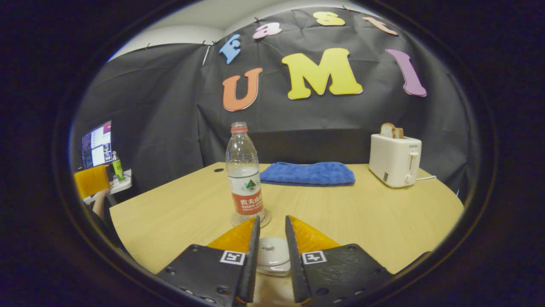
**Question:** So how far away from us is the surface at (299, 91) in this picture?
A) 0.562 m
B) 0.259 m
**Answer:** A

**Question:** From where this photo was taken, how far away is the surface at (313, 131)?
A) 0.955 m
B) 0.340 m
C) 0.570 m
**Answer:** C

**Question:** Estimate how far from the lens the surface at (319, 218) is.
A) 0.377 m
B) 0.243 m
C) 0.585 m
D) 0.157 m
**Answer:** B

